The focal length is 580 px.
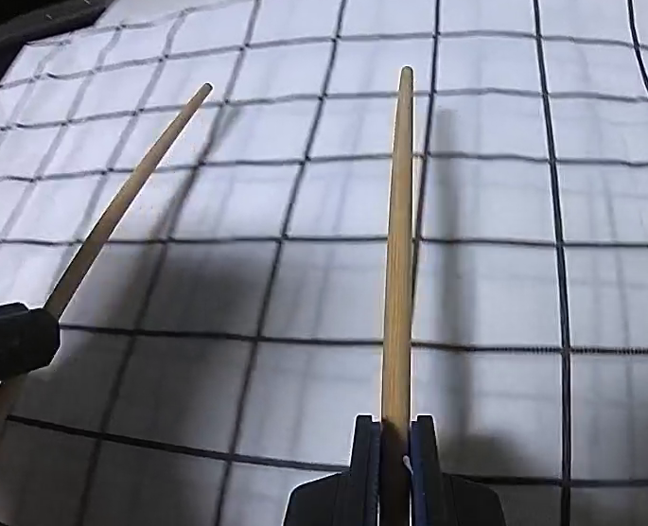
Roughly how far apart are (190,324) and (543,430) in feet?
0.38

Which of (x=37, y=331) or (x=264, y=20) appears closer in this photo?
(x=37, y=331)

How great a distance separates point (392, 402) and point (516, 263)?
76mm

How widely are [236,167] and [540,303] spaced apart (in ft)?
0.42

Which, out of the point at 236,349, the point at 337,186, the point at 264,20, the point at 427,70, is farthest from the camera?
the point at 264,20

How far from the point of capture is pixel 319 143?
0.745 feet

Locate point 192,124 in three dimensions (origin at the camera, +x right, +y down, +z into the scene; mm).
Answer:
(-60, -63, 254)

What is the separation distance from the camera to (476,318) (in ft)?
0.55

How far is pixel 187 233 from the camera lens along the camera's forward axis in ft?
0.71

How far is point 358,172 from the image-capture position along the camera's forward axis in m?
0.21

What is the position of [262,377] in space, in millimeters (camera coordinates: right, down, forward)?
(-19, 34, 172)

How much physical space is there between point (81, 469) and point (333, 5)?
0.23 metres

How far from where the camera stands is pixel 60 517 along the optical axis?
0.16 m

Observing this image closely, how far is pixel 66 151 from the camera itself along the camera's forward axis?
0.873 ft

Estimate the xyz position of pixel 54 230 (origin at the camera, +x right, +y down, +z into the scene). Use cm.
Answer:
(-11.8, -1.6, 23.5)

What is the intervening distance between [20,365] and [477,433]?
130 millimetres

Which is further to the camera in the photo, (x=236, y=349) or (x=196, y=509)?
(x=236, y=349)

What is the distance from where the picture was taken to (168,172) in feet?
0.78

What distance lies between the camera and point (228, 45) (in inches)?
10.96

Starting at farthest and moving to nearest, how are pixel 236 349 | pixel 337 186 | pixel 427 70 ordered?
pixel 427 70, pixel 337 186, pixel 236 349

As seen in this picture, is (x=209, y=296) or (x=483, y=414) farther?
(x=209, y=296)

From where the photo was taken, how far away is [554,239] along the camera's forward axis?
17.7cm

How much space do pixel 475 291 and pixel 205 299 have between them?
89 millimetres
